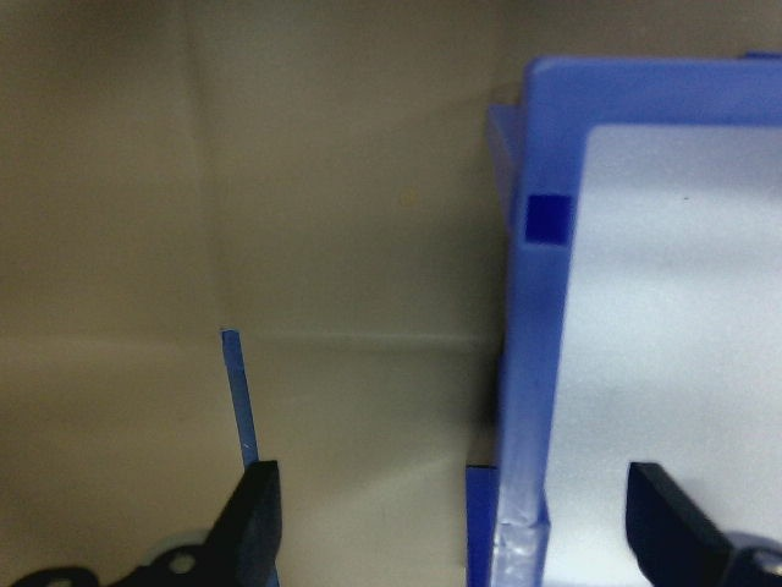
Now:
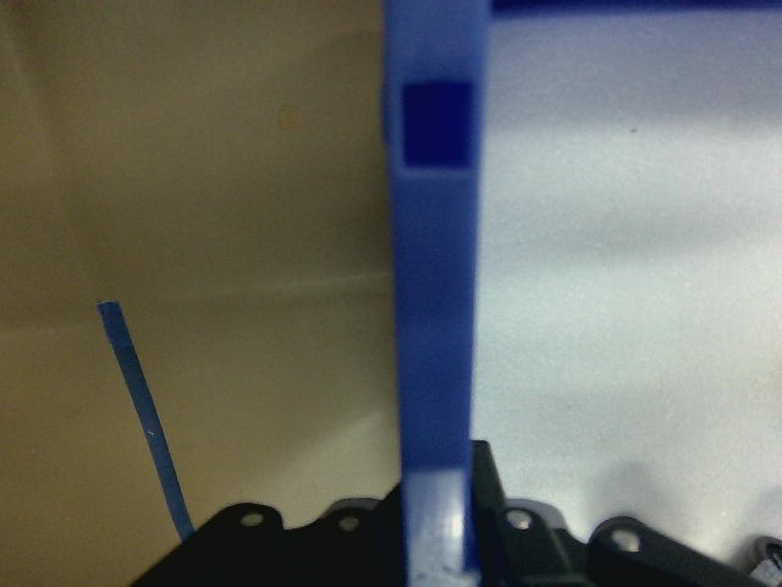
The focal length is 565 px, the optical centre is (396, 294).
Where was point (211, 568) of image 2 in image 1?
on the gripper
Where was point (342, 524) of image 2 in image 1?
on the gripper
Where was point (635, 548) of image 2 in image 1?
on the gripper
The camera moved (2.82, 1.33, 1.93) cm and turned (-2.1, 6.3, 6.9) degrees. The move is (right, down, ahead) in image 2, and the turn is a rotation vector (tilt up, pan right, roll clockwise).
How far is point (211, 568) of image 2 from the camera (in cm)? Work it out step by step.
Match in image 1: it moves with the camera, so can't triangulate
Depth ≈ 9.9 cm
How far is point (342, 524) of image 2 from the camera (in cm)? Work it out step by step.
Match in image 1: it moves with the camera, so can't triangulate
Depth ≈ 11.3 cm
